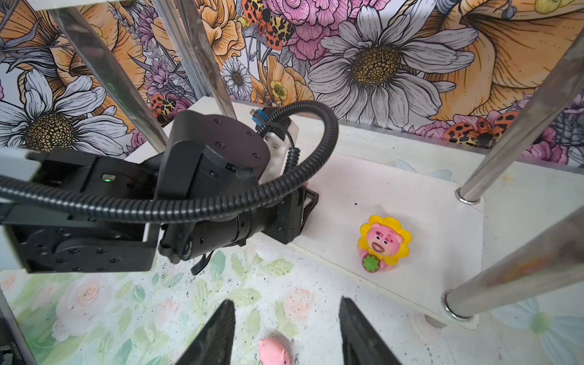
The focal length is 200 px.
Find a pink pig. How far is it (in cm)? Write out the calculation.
Pixel: (272, 351)
Edges: (259, 351), (286, 351)
Size in the image = 286 - 259 = 27 px
Physical size ~ 3.6 cm
Depth = focal length * physical size / size in the image = 200 * 3.6 / 27 = 26.7 cm
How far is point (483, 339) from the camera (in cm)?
26.1
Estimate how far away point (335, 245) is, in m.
0.297
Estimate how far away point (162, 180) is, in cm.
13.5
